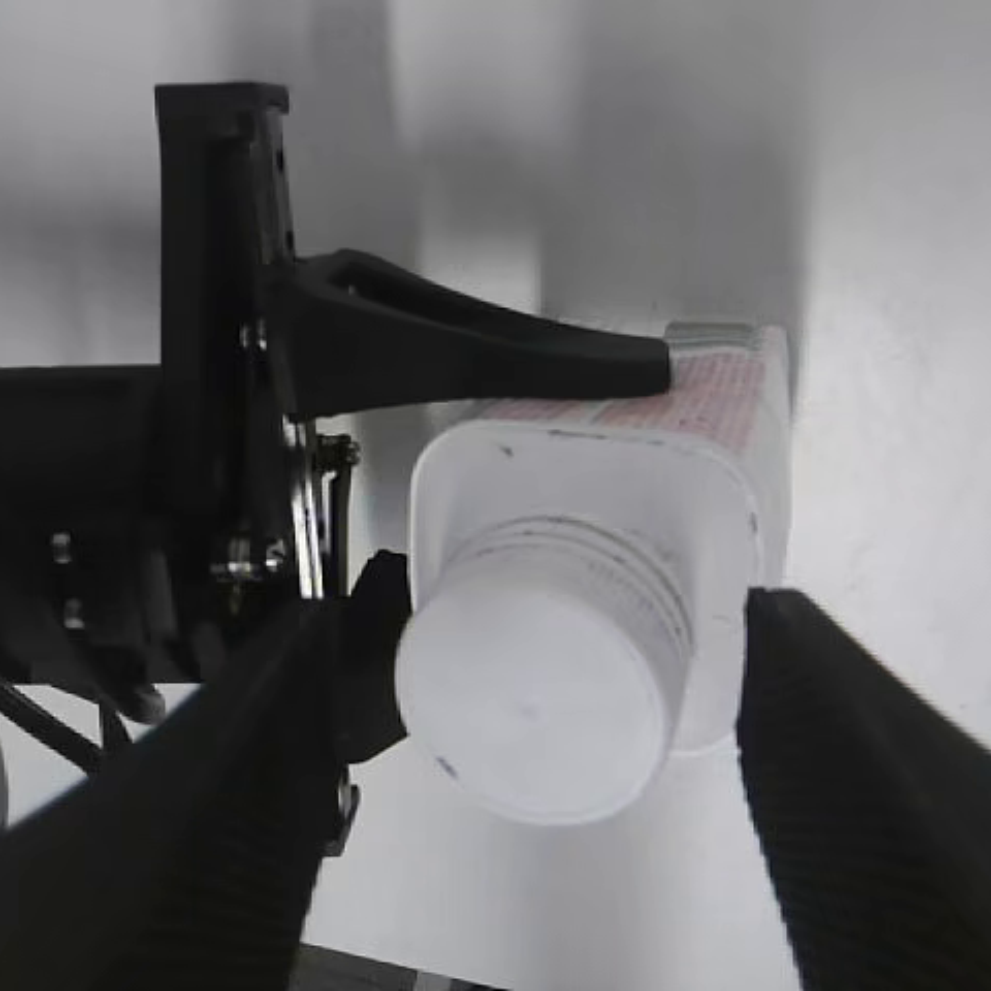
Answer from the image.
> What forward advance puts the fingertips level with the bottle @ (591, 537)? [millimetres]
26 millimetres
